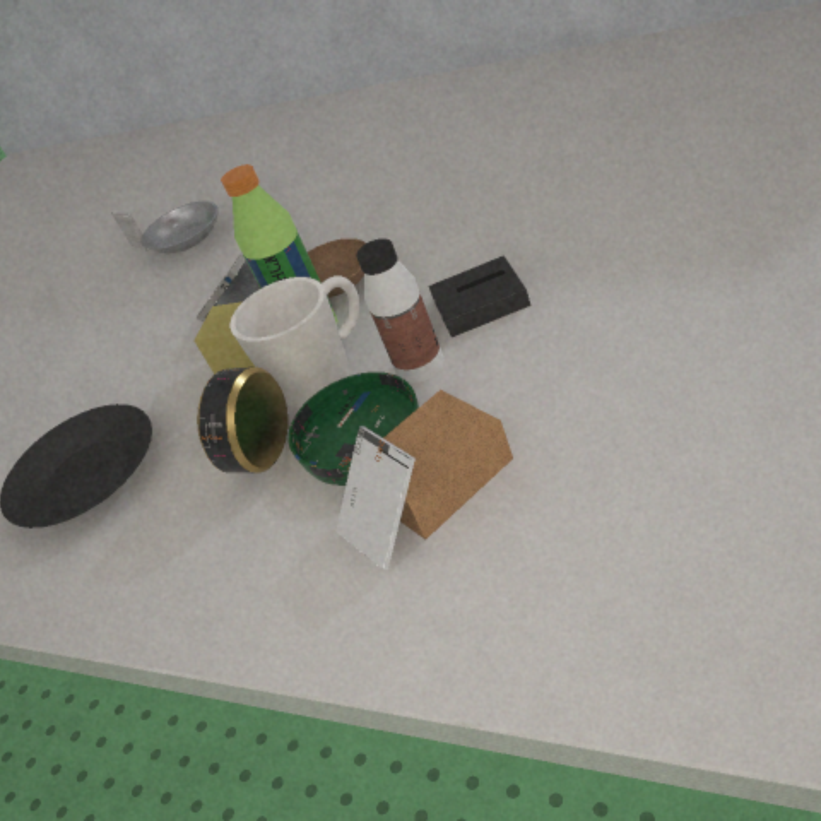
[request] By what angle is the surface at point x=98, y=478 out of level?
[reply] 0 degrees.
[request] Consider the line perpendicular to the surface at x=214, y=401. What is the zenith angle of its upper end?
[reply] 24 degrees.
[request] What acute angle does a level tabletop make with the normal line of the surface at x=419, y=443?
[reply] 90 degrees.
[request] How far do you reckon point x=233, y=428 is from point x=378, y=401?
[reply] 0.129 m.
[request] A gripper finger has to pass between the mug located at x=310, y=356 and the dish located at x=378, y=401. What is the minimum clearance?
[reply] 0.013 m.
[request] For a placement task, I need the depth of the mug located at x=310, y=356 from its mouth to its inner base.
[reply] 0.078 m.
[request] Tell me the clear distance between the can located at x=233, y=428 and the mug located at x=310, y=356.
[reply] 0.011 m.
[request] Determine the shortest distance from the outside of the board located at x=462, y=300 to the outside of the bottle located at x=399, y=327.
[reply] 0.019 m.
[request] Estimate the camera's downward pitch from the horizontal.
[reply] 40 degrees.
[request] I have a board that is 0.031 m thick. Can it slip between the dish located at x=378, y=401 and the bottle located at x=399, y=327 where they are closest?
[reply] No.
